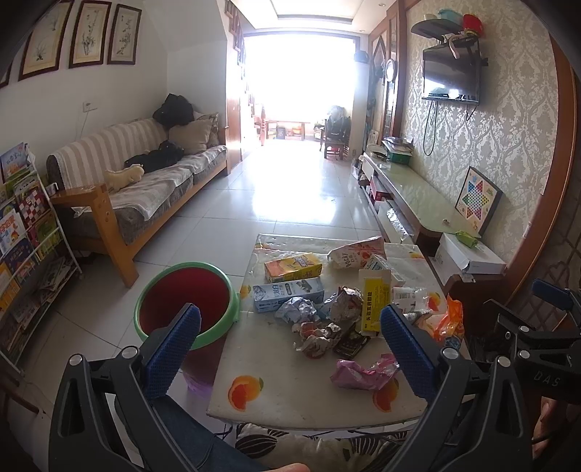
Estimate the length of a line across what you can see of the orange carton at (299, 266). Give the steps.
Actual size ≈ 13.9 cm
Edge pixels: (265, 271), (322, 263)
Size in pixels = √((322 − 265)² + (271 − 263)²) = 58 px
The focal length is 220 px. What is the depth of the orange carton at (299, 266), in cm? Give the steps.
Distance from the camera = focal length × actual size ÷ size in pixels = 220 × 13.9 ÷ 58 = 52.7 cm
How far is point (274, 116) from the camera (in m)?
4.176
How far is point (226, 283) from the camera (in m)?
0.478
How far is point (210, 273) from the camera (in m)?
0.513
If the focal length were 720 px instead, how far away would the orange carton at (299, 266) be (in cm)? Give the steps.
Distance from the camera = focal length × actual size ÷ size in pixels = 720 × 13.9 ÷ 58 = 172.6 cm
